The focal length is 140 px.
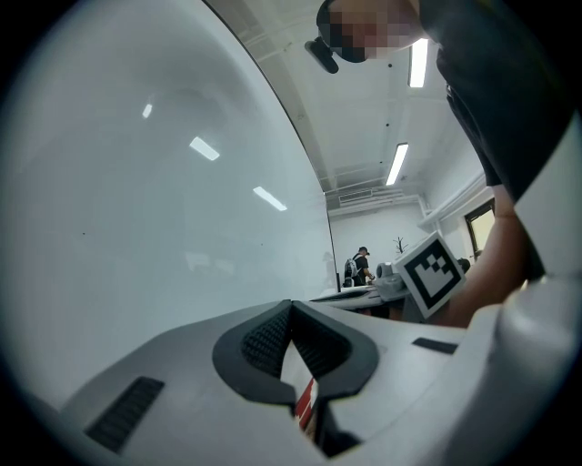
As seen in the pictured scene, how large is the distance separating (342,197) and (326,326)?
12.628 feet

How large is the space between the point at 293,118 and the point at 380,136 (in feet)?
5.704

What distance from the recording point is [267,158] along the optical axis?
225 millimetres

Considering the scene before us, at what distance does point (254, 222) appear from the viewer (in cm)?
16.4

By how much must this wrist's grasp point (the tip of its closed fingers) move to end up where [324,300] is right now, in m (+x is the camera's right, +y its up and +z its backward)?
(0.035, -0.036, -0.056)

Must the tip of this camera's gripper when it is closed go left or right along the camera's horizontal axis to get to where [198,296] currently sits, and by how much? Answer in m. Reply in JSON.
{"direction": "left", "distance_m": 0.075}

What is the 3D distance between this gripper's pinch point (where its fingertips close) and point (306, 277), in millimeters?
212

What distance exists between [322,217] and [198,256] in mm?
654

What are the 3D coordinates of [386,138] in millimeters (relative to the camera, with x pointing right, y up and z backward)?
(1906, 1888, -2109)

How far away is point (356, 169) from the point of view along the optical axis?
9.931 feet

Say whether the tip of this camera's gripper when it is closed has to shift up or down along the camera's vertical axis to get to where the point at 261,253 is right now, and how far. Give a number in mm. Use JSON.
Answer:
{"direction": "up", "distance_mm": 27}

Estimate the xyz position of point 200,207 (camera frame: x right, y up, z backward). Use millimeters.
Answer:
(-74, 21, -99)

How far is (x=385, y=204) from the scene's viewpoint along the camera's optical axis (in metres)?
3.315

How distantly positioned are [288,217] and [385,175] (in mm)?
4109

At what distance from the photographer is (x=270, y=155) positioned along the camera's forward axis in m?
0.238

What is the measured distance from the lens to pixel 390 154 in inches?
96.33

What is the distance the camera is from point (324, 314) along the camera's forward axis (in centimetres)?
8.2

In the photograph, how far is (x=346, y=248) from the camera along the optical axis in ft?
12.065

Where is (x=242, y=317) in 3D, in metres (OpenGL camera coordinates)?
(-0.030, -0.052, -0.075)

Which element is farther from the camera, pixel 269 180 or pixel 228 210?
pixel 269 180

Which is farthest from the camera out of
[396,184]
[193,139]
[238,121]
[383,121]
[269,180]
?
[396,184]

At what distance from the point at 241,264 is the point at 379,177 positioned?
13.832ft

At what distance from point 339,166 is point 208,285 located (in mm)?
3462

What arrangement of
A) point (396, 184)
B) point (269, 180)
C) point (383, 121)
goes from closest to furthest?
point (269, 180) → point (383, 121) → point (396, 184)

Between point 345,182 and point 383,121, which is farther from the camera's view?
point 345,182

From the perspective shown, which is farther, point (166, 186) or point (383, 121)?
point (383, 121)

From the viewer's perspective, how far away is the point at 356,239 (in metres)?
3.663
